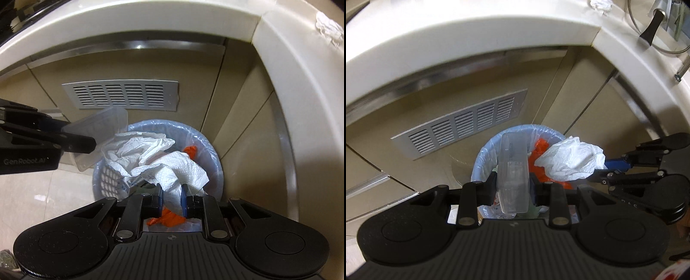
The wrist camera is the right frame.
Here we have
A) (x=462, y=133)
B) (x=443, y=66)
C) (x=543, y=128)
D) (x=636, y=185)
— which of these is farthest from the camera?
(x=543, y=128)

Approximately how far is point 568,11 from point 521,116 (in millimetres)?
228

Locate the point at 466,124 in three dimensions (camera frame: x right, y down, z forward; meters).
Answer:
(-0.076, -0.019, 0.255)

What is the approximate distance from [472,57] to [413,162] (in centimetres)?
21.7

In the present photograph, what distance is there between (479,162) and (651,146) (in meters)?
0.28

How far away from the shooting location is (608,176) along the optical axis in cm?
15.2

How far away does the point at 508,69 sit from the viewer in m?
0.20

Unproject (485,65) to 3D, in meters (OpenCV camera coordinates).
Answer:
(-0.032, -0.083, 0.173)

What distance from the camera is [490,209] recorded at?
25.8cm

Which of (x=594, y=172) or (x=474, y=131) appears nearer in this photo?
(x=594, y=172)

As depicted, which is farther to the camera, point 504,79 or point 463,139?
point 463,139

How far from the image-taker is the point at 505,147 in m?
0.16

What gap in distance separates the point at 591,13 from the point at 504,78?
242mm

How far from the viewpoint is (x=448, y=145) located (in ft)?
0.91

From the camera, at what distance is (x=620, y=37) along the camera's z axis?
0.586 ft

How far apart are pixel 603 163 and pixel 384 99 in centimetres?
26.3

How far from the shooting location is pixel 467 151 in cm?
33.6

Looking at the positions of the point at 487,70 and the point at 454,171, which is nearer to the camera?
the point at 487,70

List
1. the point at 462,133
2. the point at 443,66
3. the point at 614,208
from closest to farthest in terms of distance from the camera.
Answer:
the point at 614,208 → the point at 443,66 → the point at 462,133

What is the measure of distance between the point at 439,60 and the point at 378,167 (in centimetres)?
22.3

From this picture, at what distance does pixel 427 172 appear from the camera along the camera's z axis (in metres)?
0.32

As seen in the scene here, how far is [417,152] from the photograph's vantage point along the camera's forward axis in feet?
0.77

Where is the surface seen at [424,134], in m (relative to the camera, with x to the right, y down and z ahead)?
(-0.131, -0.003, 0.212)
